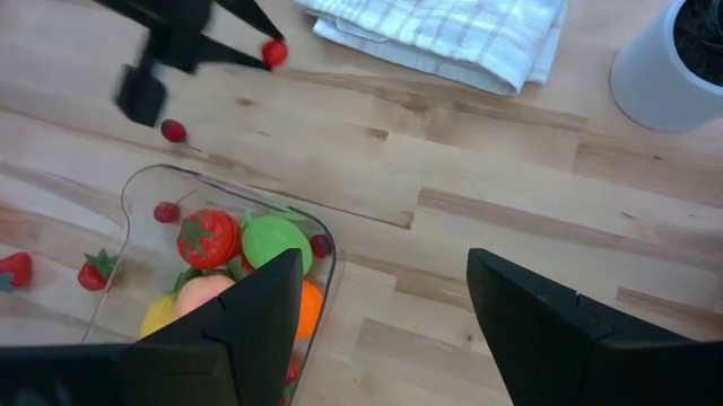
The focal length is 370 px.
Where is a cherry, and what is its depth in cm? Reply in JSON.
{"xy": [320, 241], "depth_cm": 33.9}
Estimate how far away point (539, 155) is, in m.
0.339
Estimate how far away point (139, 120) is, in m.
0.252
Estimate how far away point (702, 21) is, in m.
0.271
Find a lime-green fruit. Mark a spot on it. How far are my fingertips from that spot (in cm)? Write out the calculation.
Where the fingertips would meet: at (394, 264), depth ≈ 10.9 cm
Lime-green fruit: at (272, 235), depth ≈ 31.2 cm
Ahead = object depth - fingertip depth = 31.2 - 10.9 = 20.3 cm
Right of the fingertips ≈ -8.4 cm
Down from the fingertips ≈ 1.0 cm
Total distance = √(ahead² + right² + down²) = √(20.3² + (-8.4)² + 1.0²) = 22.0 cm
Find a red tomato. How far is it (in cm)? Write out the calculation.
Location: (209, 237)
Edges: (177, 239), (240, 239)
Apparent size = 240 - 177 = 63 px
Real size ≈ 5.2 cm
Distance from the camera = focal length · real size / apparent size = 370 · 5.2 / 63 = 30.5 cm
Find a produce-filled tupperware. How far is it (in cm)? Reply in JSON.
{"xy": [151, 270], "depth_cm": 36.8}
